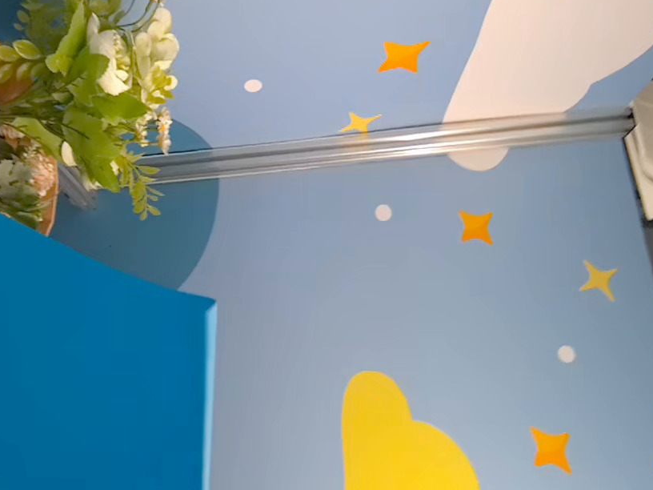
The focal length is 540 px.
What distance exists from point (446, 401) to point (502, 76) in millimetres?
409

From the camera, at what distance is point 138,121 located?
46.5 centimetres

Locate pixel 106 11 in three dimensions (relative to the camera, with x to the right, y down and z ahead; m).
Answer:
(-0.192, -0.191, 0.436)

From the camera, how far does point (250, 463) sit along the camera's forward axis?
750 millimetres

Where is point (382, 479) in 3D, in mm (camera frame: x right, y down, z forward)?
(65, 291, 753)

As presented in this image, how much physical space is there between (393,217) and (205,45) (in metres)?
0.37

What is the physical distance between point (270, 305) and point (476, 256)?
11.80 inches

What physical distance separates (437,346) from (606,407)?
21.1 centimetres

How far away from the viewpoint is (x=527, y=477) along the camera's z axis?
76.1 cm

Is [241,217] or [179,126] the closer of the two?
[179,126]

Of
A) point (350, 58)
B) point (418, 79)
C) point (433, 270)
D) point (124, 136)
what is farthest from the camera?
point (433, 270)

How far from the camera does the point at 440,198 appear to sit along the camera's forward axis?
85.5cm

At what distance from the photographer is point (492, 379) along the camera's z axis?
791 millimetres

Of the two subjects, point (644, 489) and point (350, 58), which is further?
point (644, 489)

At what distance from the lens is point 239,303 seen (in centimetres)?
80.6

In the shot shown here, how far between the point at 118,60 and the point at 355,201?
48.5 centimetres

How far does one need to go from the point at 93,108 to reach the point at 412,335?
0.54 m

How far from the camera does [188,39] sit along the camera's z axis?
61.4 cm

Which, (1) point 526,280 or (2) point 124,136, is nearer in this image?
(2) point 124,136

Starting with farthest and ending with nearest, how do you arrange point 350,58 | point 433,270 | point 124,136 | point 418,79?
point 433,270 > point 418,79 > point 350,58 > point 124,136

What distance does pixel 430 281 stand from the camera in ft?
2.70

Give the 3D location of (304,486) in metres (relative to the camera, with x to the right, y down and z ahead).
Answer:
(-0.037, 0.307, 0.746)

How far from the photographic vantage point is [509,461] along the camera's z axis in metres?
0.77
